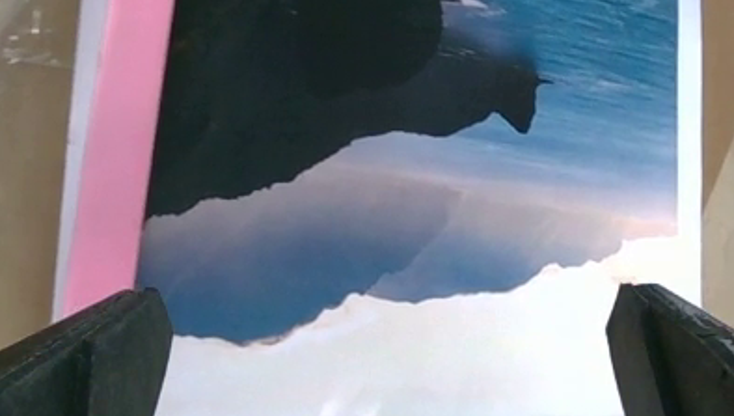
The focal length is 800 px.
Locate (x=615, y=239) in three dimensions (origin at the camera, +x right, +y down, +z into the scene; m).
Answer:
(0.119, 0.015, 0.375)

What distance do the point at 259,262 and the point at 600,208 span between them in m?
0.166

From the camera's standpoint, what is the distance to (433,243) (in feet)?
1.094

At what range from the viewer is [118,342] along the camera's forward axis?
0.131m

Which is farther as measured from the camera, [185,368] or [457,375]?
[457,375]

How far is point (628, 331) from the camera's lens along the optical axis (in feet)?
0.476

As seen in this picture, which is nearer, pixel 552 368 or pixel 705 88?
pixel 552 368

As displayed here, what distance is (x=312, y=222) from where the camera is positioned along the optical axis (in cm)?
31.2

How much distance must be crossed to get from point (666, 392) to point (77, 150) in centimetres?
21.0

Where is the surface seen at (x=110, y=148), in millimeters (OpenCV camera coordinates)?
(-83, -20, 269)

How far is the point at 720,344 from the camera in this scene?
108 mm

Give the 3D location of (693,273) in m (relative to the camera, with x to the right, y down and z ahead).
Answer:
(0.167, 0.033, 0.396)

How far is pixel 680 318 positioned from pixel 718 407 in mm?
22

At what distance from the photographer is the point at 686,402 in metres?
0.117

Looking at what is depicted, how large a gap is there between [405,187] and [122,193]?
113mm

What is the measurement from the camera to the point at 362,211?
0.321 m

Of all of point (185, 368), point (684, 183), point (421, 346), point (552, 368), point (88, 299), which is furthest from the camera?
point (684, 183)

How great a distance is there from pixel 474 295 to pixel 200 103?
13.8 centimetres

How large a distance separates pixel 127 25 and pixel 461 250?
0.159 meters

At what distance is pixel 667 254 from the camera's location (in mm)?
389

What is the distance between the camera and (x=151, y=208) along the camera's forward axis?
287 millimetres

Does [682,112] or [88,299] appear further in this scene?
[682,112]

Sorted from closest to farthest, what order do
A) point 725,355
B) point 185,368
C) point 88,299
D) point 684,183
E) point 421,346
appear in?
point 725,355 < point 88,299 < point 185,368 < point 421,346 < point 684,183
